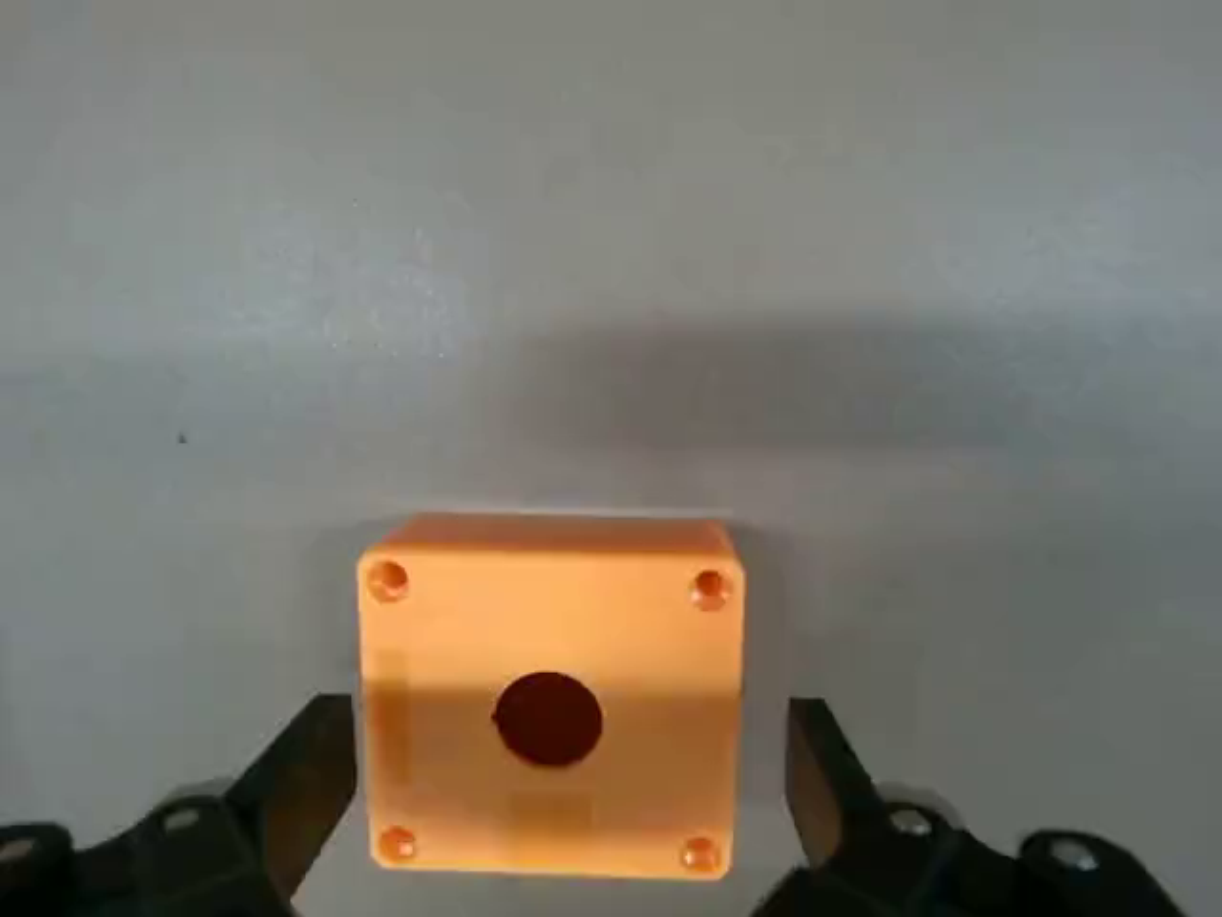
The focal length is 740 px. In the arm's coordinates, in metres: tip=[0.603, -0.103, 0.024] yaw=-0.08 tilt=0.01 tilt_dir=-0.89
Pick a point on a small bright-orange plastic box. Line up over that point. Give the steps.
Small bright-orange plastic box: at (650, 767)
Spot straight below the gripper: (575, 709)
Error right in the picture ≈ 0.015 m
Error up in the picture ≈ -0.010 m
Picture right, in the arm's axes = (cos(yaw), sin(yaw)) = (cos(-0.08), sin(-0.08)) = (0.997, -0.080)
Picture up, in the arm's axes = (-sin(yaw), cos(yaw)) = (0.080, 0.997)
Move = error right × picture right + error up × picture up = 0.015 × (0.997, -0.080) + (-0.010) × (0.080, 0.997) = (0.014, -0.011) m
Target = tip + move = (0.603, -0.103) + (0.014, -0.011) = (0.617, -0.114) m
Length of the move = √(0.014² + (-0.011)²) = 0.018 m
Lined up before the move (within 0.02 m)? 0.018 < 0.02, so yes
